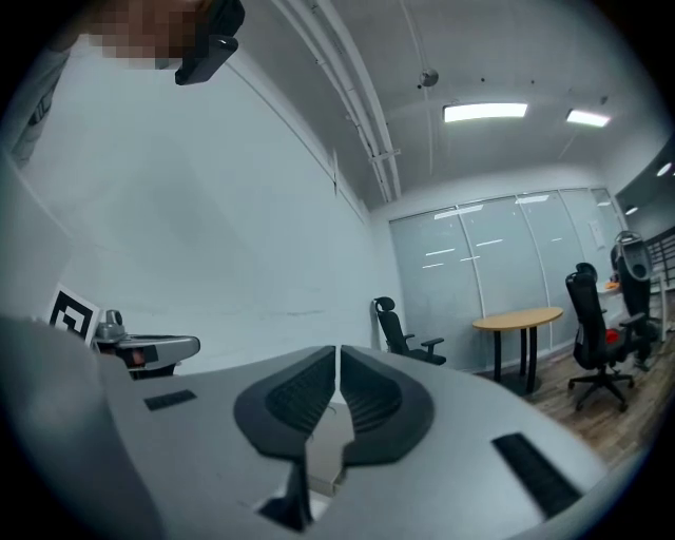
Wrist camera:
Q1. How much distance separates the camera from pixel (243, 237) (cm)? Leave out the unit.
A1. 45.1

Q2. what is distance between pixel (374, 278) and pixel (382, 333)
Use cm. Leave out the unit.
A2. 68.4

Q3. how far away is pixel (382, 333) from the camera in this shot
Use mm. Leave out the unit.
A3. 1842

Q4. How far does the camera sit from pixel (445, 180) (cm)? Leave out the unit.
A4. 198.7

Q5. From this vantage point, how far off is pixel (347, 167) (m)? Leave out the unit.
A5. 1.799

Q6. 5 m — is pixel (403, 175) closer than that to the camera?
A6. Yes.

